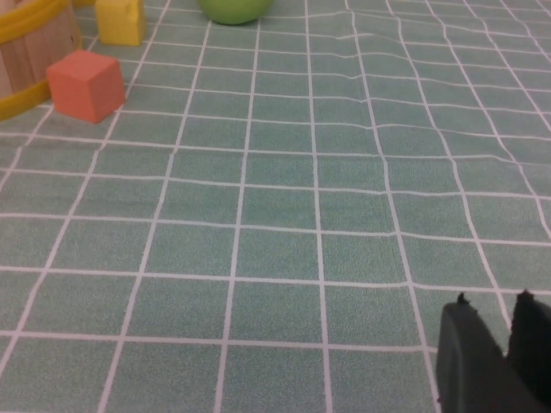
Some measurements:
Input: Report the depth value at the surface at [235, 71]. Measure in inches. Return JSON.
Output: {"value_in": 17.6}
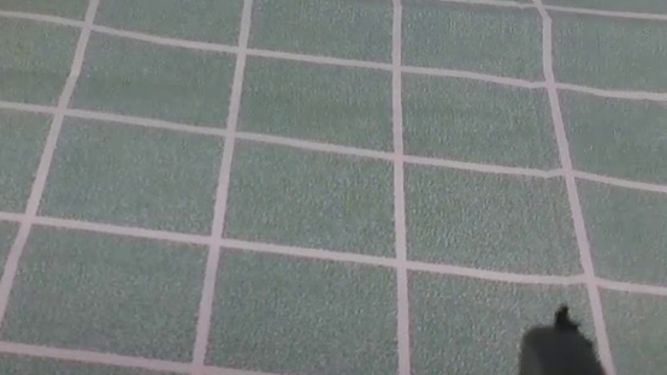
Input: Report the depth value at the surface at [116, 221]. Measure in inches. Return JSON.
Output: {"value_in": 11.0}
